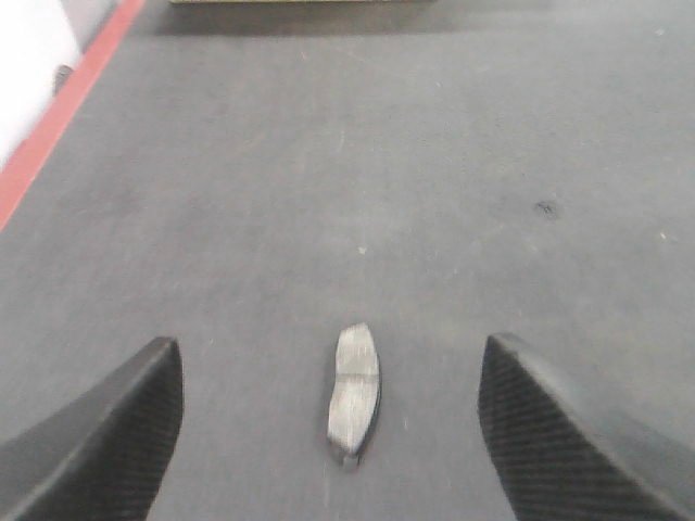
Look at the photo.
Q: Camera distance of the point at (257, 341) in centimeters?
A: 44.0 cm
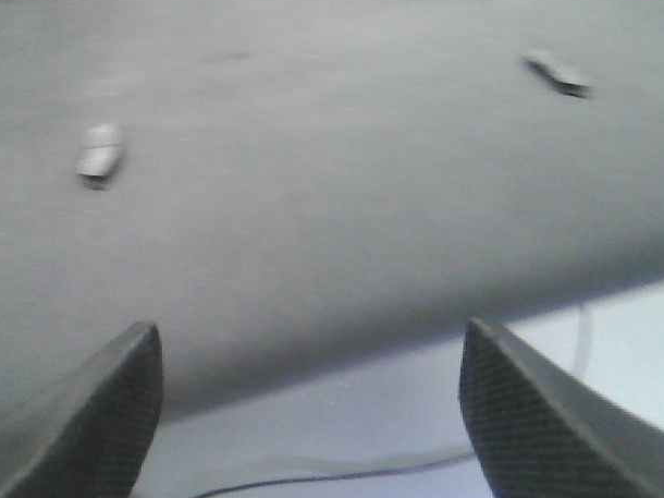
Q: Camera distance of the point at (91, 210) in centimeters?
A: 52.3 cm
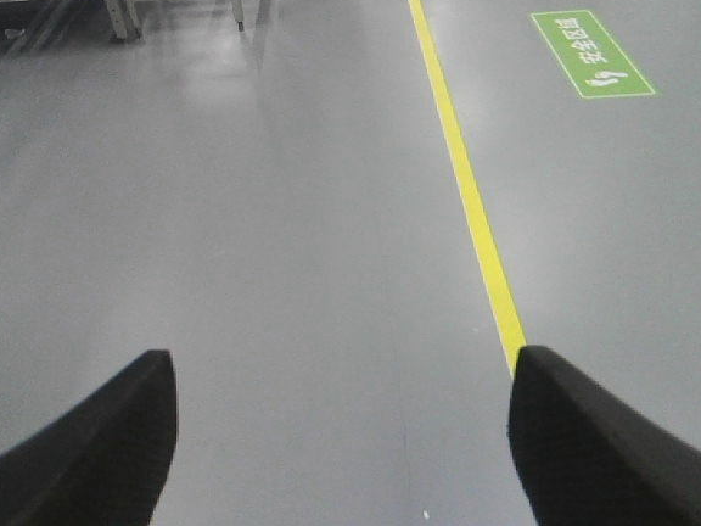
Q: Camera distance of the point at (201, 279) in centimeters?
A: 154.9 cm
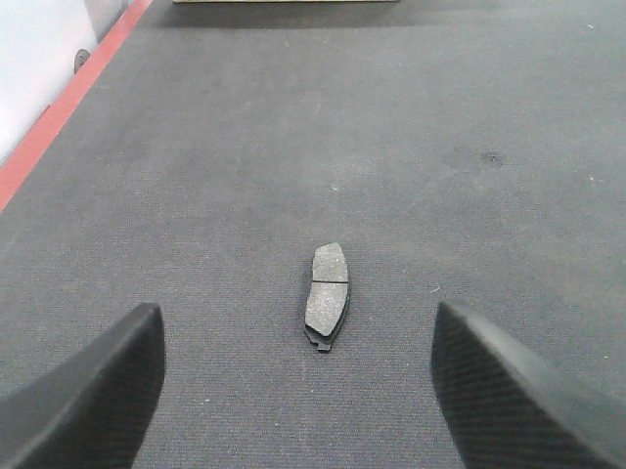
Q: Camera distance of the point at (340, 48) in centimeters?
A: 79.7 cm
